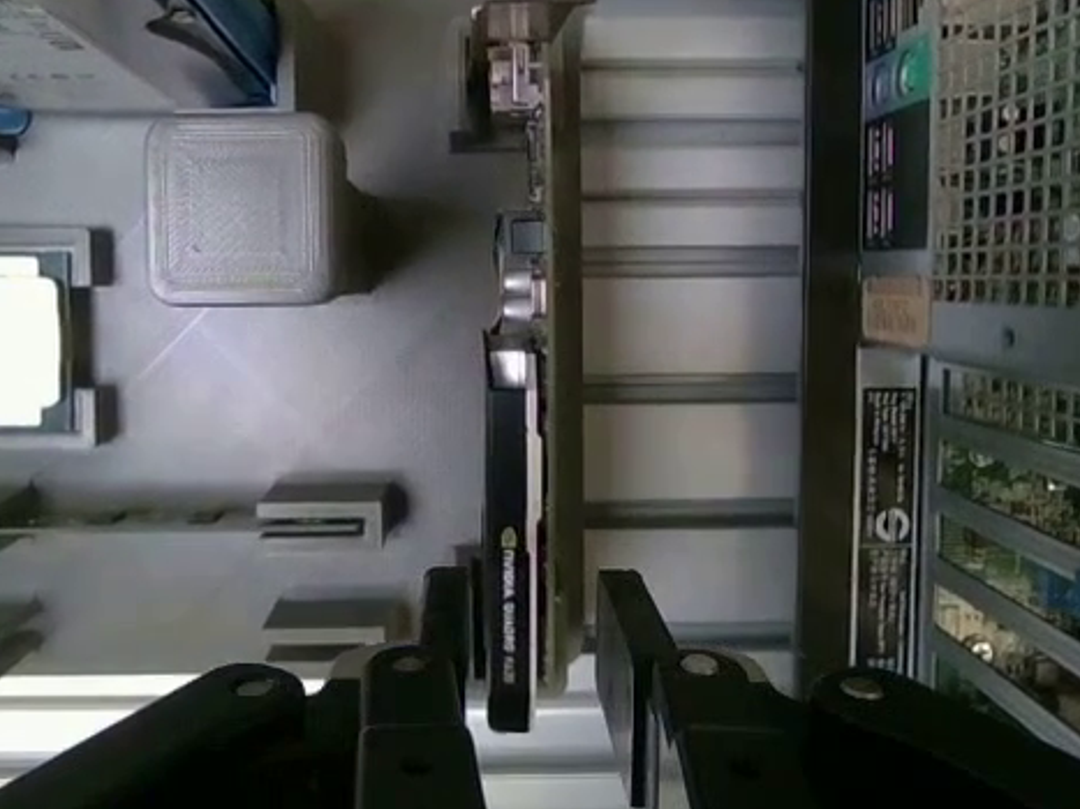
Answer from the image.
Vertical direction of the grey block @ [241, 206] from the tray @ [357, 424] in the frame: up
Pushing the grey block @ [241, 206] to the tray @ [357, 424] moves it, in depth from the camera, farther
